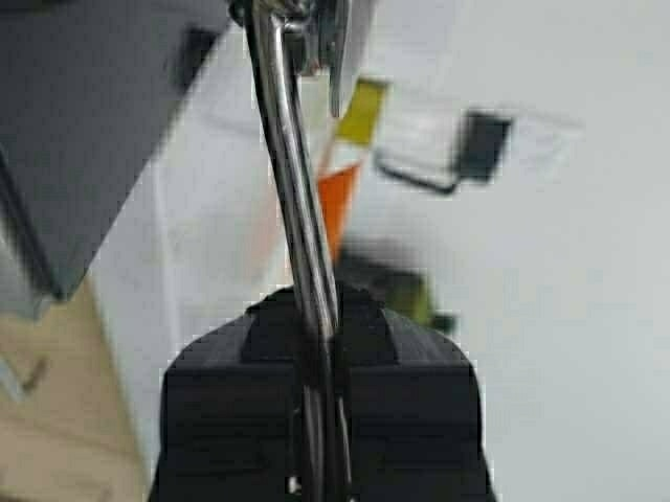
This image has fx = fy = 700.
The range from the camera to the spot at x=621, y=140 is 96.1 cm.
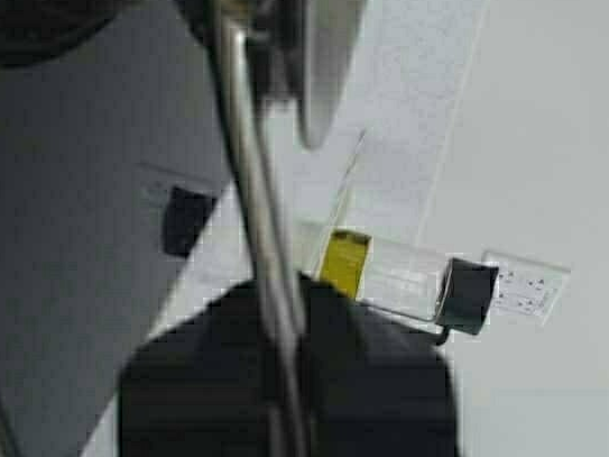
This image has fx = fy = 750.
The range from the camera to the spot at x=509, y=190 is 92.0 cm.
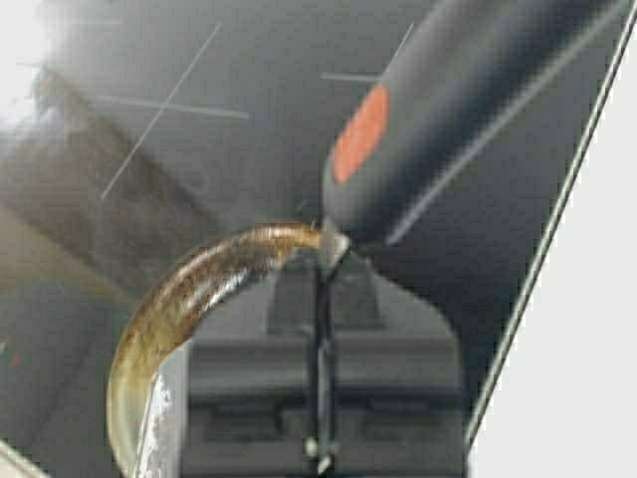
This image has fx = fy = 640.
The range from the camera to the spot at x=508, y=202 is 41.7 cm.
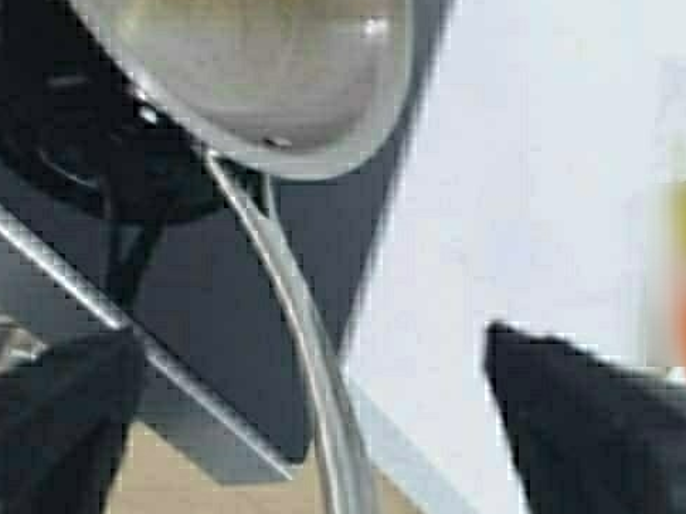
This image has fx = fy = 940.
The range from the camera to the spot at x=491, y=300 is 55.7 cm.
